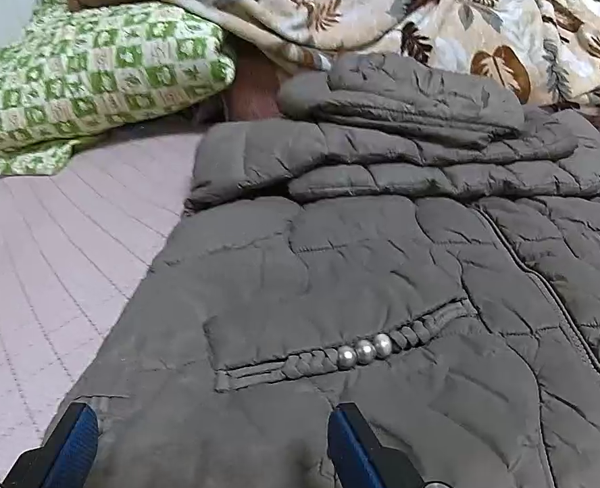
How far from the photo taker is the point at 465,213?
1.021 feet

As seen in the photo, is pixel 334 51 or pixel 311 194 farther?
pixel 334 51

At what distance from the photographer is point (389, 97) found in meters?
0.40

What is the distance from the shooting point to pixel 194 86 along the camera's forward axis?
58.2 centimetres

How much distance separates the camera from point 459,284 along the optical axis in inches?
8.81

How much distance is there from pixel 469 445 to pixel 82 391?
17.7 cm

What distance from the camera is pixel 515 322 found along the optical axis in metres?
0.19

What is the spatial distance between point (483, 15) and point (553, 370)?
702 mm

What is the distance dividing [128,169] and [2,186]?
0.28m

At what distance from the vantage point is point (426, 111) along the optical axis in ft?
1.17

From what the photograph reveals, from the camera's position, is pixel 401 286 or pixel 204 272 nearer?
pixel 401 286

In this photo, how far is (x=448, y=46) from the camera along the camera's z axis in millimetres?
622

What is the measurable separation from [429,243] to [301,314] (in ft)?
0.36

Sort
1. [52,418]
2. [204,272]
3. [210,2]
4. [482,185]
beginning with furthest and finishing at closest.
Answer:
[210,2]
[482,185]
[204,272]
[52,418]

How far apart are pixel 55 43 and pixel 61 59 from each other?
5.5 cm

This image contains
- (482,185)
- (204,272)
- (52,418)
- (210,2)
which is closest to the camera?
(52,418)

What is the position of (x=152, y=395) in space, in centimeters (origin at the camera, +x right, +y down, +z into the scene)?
(-6.5, 6.8, 16.9)

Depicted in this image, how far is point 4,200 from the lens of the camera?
0.55 meters

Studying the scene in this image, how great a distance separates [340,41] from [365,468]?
0.65 meters

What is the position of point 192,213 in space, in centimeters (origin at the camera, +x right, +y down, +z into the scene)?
(-9.5, -2.8, 36.0)

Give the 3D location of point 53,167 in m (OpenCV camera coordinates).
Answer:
(-0.400, -0.140, 0.598)

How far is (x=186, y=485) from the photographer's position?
0.413 feet

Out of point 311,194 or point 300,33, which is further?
point 300,33
